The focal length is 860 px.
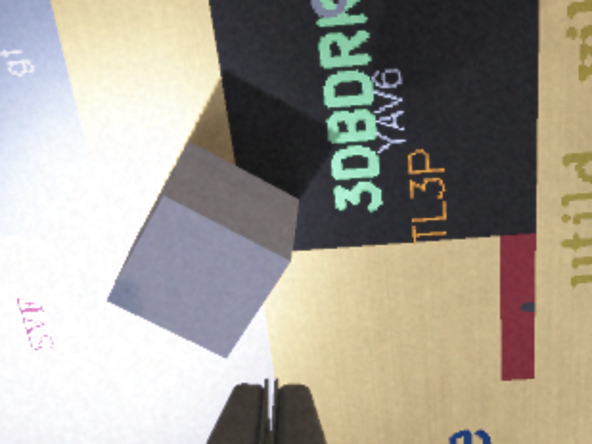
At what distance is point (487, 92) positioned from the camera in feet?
0.681

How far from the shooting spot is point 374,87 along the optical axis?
0.208 m

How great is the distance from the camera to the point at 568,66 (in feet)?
0.667

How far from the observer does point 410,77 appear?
20.7 centimetres

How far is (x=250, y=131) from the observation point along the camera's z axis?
0.216 metres

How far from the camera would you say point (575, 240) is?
22.4cm

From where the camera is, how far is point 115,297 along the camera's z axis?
0.202 m

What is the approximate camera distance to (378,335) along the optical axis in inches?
9.52
